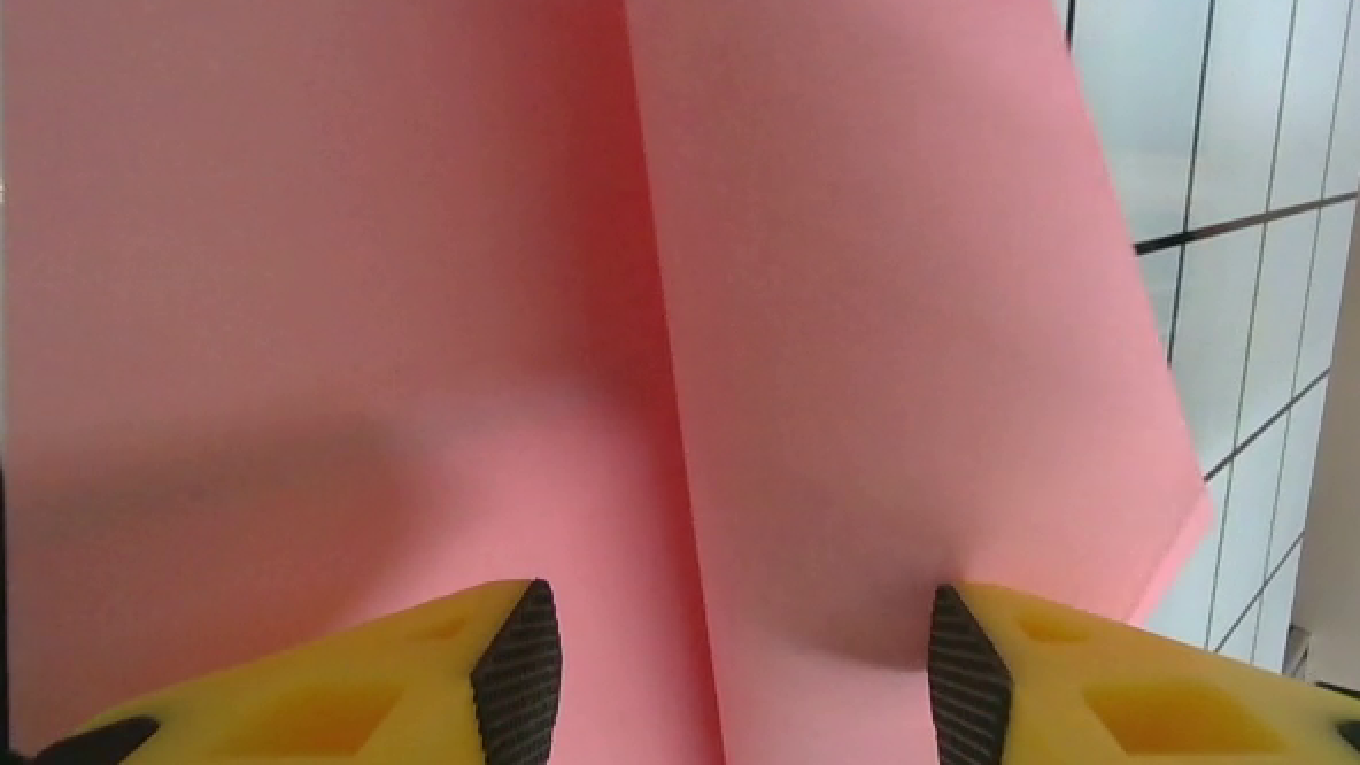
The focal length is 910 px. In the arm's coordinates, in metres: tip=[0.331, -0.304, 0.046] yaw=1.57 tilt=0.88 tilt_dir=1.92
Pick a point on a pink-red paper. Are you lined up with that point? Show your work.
Pink-red paper: at (350, 320)
Where the gripper would land if it went straight down: (538, 523)
Offset right in the picture ≈ -0.023 m
Offset up in the picture ≈ 0.030 m
Picture right, in the arm's axes = (cos(yaw), sin(yaw)) = (cos(1.57), sin(1.57)) = (0.001, 1.000)
Picture up, in the arm's axes = (-sin(yaw), cos(yaw)) = (-1.000, 0.001)
Move = offset right * picture right + offset up * picture up = -0.023 * (0.001, 1.000) + 0.030 * (-1.000, 0.001) = (-0.030, -0.023) m
Target = tip + move = (0.331, -0.304) + (-0.030, -0.023) = (0.301, -0.327) m
Length of the move = sqrt((-0.030)^2 + (-0.023)^2) = 0.038 m
Lined up (within 0.02 m)? 0.038 >= 0.02, so no
